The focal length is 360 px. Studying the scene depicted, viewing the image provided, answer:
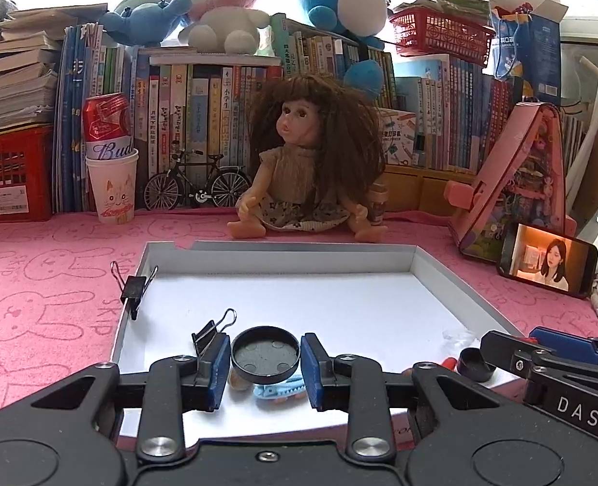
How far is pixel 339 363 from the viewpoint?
0.107 meters

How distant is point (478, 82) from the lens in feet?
2.069

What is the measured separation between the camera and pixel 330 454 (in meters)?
0.058

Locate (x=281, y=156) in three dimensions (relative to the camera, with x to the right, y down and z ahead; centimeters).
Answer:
(-2.3, -12.0, 48.9)

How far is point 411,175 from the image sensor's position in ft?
2.018

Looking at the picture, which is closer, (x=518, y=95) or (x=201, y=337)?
(x=201, y=337)

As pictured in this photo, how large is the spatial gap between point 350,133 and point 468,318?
0.266 m

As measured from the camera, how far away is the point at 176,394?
0.254 feet

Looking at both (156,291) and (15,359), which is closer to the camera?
(15,359)

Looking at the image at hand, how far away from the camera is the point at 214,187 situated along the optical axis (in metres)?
0.548

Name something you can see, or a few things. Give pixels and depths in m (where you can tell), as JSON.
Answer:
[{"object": "doll", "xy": [308, 158], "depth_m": 0.482}, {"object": "white tray", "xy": [270, 245], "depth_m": 0.363}, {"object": "little blue toy", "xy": [276, 390]}, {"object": "beer can", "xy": [107, 126], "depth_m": 0.398}, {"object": "paper cup", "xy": [114, 188], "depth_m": 0.436}, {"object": "pink table", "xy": [4, 289], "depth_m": 0.266}]

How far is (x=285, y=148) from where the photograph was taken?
1.610 ft

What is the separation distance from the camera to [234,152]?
56.3 centimetres

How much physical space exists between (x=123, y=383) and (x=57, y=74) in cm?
52.6

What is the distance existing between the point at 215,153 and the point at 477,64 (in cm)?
56.5

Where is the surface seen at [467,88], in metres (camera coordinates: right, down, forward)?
(0.343, -0.310, 0.625)

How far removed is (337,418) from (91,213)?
18.24 inches

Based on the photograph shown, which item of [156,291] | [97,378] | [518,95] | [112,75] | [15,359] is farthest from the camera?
[518,95]
